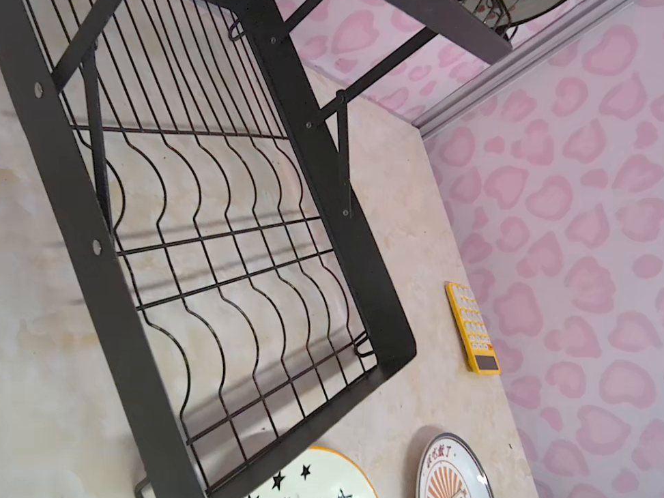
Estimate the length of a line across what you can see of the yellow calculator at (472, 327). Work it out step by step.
Physical span ≈ 13.9 cm
Edge pixels: (459, 284), (486, 374)
Apparent span = sqrt((486 - 459)^2 + (374 - 284)^2) = 94 px
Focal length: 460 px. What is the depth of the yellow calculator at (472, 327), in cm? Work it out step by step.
Distance = focal length * physical span / apparent span = 460 * 13.9 / 94 = 68.0 cm
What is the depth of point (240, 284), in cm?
41.0
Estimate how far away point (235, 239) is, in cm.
41.8
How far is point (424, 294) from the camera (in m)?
0.669
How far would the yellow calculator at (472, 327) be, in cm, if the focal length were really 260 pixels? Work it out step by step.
Distance = focal length * physical span / apparent span = 260 * 13.9 / 94 = 38.4 cm
